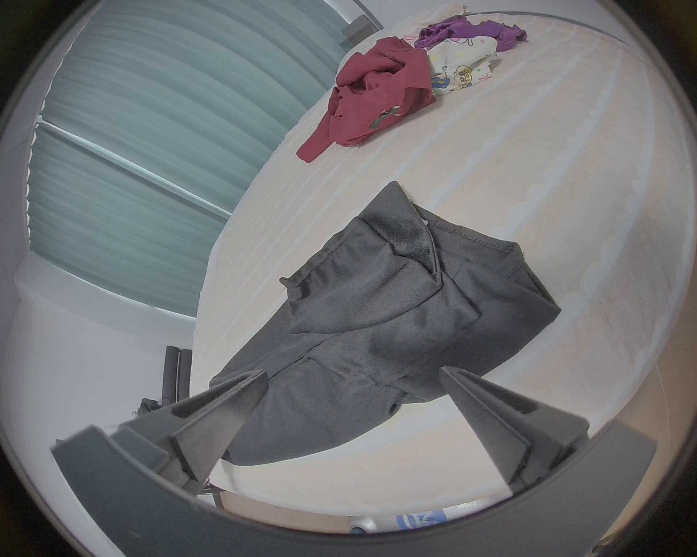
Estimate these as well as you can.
Q1. Between the point at (420, 270) and the point at (252, 242), which is nearer the lens? Answer in a sentence.
A1. The point at (420, 270) is closest.

Q2. How far is the point at (195, 238) from me, looking through this camera? [m] Tell me briefly.
A2. Approximately 1.474 m.

Q3. Distance from camera to the point at (220, 207): does it exceed 3 m? Yes or no?
A3. no

Q4. Which is closest to the camera between the point at (224, 367) and the point at (295, 405)? Tell me briefly.
A4. Looks like the point at (295, 405).

